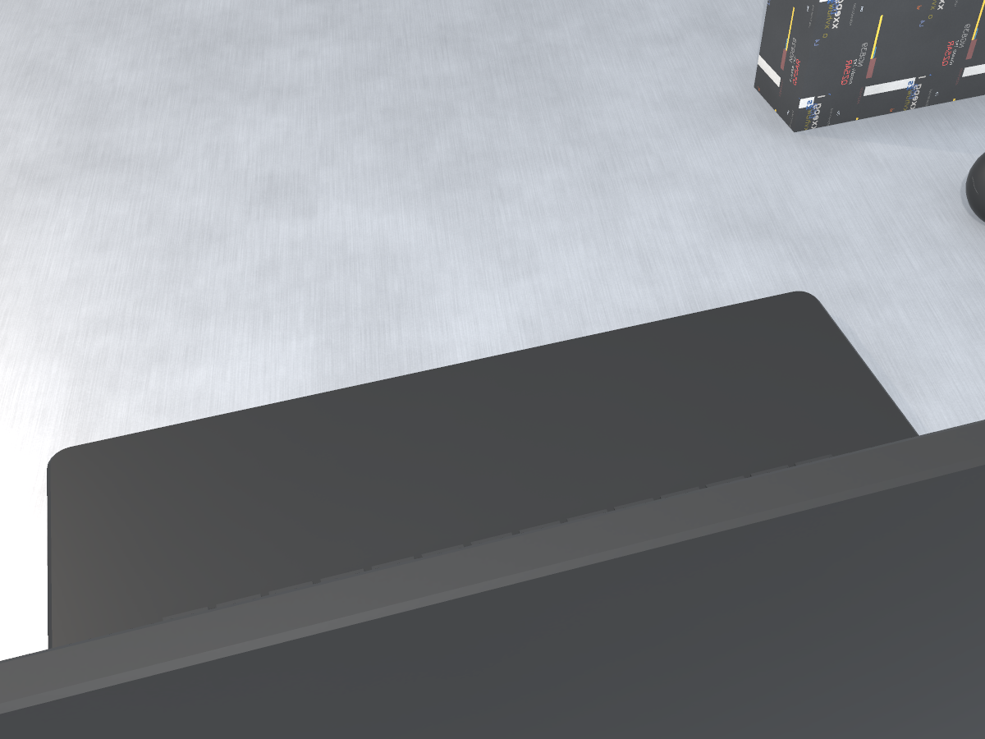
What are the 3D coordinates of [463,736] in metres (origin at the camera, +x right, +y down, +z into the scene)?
(-0.005, 0.066, 0.203)

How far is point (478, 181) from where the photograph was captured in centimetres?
60.7

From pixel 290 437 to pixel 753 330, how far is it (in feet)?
0.68

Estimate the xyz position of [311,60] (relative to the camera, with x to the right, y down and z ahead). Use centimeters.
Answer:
(-11.2, -19.2, 70.1)

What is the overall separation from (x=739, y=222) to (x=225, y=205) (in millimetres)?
269

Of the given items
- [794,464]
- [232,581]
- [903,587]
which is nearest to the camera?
[903,587]

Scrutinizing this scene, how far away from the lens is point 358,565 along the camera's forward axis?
1.374 ft

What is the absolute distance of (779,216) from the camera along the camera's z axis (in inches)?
22.86

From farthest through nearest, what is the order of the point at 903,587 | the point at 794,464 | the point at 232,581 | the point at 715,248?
the point at 715,248 > the point at 794,464 > the point at 232,581 > the point at 903,587

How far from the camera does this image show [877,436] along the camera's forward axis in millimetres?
458

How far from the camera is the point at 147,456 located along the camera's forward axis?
18.06 inches

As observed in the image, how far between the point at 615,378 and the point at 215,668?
340 millimetres

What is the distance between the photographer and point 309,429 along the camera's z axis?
1.532 feet

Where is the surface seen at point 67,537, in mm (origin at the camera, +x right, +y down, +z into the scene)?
(-162, 64, 431)

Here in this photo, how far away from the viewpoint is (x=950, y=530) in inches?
7.68

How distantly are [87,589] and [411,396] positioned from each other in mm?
149

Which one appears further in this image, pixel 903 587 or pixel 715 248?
pixel 715 248

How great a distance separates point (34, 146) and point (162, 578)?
13.10 inches

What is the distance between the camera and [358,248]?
0.57 m

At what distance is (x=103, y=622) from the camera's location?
40.4cm

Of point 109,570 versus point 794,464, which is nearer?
point 109,570

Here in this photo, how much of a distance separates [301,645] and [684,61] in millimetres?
594

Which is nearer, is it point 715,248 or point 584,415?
point 584,415
